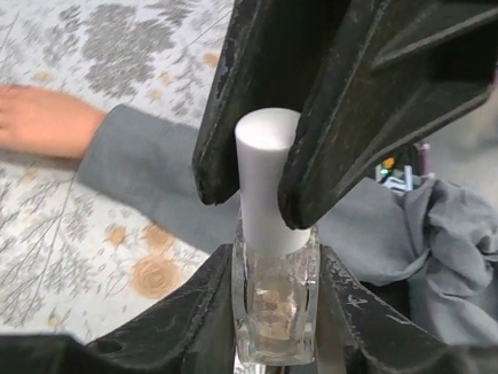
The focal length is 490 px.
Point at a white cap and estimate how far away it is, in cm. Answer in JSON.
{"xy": [265, 131], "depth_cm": 9.7}
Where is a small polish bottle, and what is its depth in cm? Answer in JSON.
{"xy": [275, 249], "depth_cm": 11.0}
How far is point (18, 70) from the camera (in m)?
0.513
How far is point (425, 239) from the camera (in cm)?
44.4
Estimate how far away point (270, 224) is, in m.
0.105
